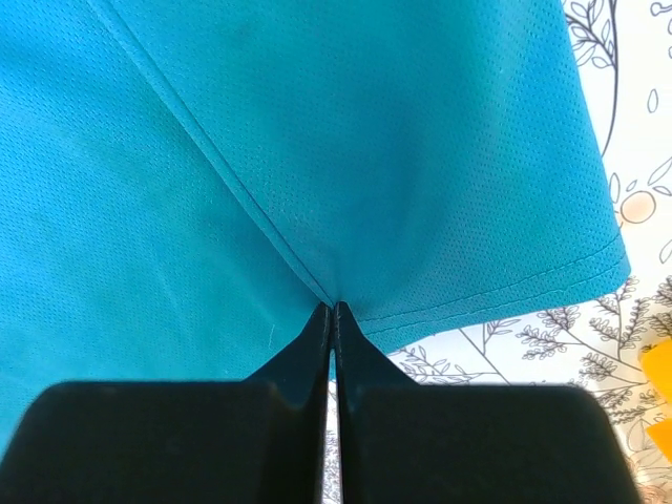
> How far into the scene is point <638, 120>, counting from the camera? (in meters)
Approximately 0.125 m.
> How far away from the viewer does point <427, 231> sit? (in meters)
0.137 m from the camera.
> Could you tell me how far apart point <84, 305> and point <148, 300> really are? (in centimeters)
It's about 2.5 cm.
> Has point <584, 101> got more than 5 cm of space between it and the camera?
yep
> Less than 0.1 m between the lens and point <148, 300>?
nope
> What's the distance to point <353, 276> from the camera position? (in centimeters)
That's 14.7 cm.
